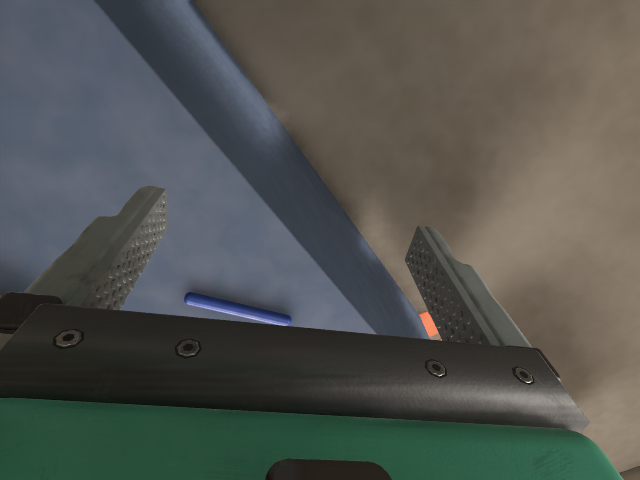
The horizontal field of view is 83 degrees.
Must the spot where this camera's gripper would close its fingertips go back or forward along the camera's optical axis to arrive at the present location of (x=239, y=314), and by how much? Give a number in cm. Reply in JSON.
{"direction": "forward", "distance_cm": 26.3}

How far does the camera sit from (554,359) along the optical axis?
1.169 meters

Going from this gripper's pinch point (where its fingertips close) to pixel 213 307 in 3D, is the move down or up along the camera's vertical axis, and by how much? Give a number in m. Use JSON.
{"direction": "down", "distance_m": 0.084}

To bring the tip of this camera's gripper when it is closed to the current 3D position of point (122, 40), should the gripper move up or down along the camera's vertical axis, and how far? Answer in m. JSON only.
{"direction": "up", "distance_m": 0.153}

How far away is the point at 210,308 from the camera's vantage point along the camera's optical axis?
420 mm

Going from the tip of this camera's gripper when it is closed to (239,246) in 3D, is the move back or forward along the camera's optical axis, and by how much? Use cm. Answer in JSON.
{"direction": "forward", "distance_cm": 23.1}

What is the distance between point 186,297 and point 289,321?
0.123 m

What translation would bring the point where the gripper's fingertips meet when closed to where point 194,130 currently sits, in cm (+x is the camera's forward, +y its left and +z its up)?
(16.5, 10.3, 9.4)

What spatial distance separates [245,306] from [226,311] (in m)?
0.023

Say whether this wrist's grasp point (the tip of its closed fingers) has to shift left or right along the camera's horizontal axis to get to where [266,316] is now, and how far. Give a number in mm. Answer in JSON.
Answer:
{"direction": "left", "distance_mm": 53}

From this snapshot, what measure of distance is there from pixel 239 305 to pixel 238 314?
0.011m

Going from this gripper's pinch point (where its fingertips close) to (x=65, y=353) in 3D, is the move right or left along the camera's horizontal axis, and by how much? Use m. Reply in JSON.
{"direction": "left", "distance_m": 0.033}

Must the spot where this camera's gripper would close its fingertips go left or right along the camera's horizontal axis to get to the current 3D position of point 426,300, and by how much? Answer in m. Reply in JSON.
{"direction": "right", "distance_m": 0.055}

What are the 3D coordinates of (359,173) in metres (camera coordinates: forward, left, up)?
(0.788, -0.086, 0.145)

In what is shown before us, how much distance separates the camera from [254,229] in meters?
0.386

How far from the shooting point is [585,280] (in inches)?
39.41

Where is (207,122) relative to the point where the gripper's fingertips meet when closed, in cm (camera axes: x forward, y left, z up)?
(18.3, 9.7, 10.7)

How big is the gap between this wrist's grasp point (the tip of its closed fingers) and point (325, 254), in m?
0.307

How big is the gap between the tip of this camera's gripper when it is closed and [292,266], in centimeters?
25.4

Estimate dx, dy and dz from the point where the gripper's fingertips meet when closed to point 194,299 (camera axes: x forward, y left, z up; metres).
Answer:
(0.249, 0.132, -0.074)
